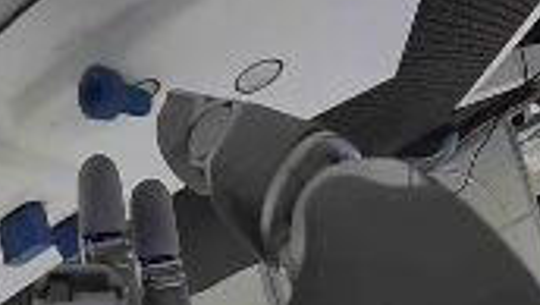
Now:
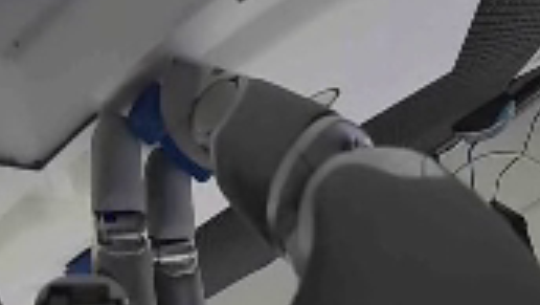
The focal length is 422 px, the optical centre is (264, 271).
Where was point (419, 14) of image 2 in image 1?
out of view
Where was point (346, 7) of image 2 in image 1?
out of view
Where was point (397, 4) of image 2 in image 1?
out of view
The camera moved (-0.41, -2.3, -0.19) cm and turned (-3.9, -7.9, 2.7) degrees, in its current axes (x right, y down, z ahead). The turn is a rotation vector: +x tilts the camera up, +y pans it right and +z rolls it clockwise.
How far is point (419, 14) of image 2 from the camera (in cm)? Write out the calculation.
Match in image 1: out of view, so can't triangulate
Depth by eye ≈ 14.4 cm
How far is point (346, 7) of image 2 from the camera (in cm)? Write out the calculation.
Match in image 1: out of view, so can't triangulate
Depth by eye ≈ 11.6 cm
